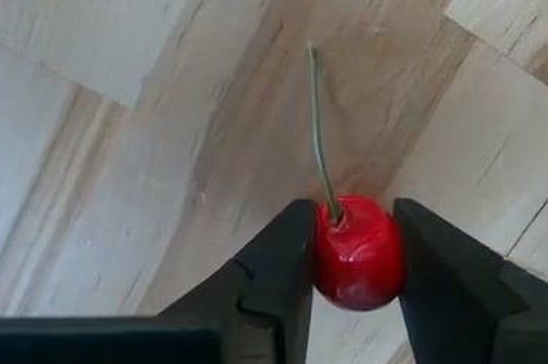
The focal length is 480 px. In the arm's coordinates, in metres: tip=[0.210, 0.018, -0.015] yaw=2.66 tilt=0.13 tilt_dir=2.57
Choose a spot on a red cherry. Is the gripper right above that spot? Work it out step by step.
Red cherry: at (357, 258)
Where the gripper would land: (362, 224)
Offset right in the picture ≈ -0.005 m
Offset up in the picture ≈ 0.004 m
Picture right, in the arm's axes = (cos(yaw), sin(yaw)) = (cos(2.66), sin(2.66)) = (-0.886, 0.463)
Picture up, in the arm's axes = (-sin(yaw), cos(yaw)) = (-0.463, -0.886)
Move = offset right · picture right + offset up · picture up = -0.005 · (-0.886, 0.463) + 0.004 · (-0.463, -0.886) = (0.003, -0.006) m
Goal = tip + move = (0.210, 0.018) + (0.003, -0.006) = (0.213, 0.012) m
Length of the move = √(0.003² + (-0.006)²) = 0.007 m
Lined up (within 0.02 m)? 0.007 < 0.02, so yes
